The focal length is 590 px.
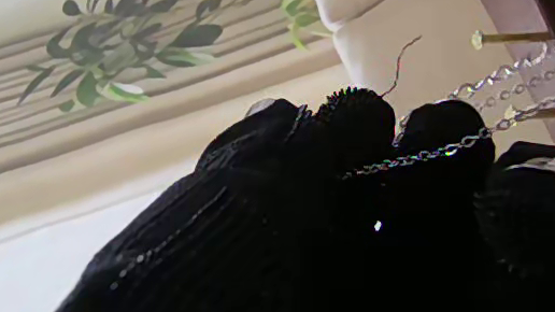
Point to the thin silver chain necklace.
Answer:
(502,84)

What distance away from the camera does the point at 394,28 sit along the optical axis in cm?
55.8

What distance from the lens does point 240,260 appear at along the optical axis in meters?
0.086

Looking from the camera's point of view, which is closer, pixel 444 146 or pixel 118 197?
pixel 444 146

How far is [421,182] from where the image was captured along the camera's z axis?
0.112 meters

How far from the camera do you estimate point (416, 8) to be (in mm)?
562

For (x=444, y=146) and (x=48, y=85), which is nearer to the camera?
(x=444, y=146)

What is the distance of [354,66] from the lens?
55.2 cm

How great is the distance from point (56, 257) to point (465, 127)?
50.3cm

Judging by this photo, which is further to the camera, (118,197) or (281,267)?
(118,197)

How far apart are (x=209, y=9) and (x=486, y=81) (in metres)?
0.305

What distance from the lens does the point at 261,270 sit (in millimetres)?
88

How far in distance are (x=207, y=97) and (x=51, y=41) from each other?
0.235m

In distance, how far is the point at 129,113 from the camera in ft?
1.961

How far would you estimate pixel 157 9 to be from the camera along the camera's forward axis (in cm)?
65.3

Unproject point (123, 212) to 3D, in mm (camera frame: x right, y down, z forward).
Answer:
(-138, 50, 549)

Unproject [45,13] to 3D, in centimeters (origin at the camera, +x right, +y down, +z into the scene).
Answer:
(-27.8, -17.3, 71.4)

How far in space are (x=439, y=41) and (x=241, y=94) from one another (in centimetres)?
19.5
